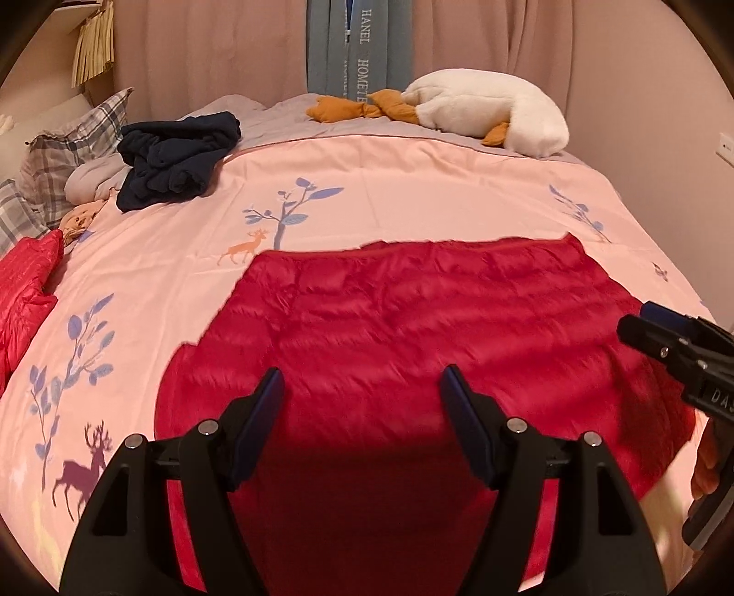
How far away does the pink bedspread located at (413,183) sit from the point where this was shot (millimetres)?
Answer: 490 millimetres
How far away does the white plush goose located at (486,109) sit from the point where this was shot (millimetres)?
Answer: 549 millimetres
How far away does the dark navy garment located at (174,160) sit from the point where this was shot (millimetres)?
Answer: 412 millimetres
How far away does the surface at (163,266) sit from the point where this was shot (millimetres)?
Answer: 314 millimetres
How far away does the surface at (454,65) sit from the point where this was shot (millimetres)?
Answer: 885 millimetres
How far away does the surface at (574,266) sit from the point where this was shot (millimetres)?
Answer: 240 millimetres
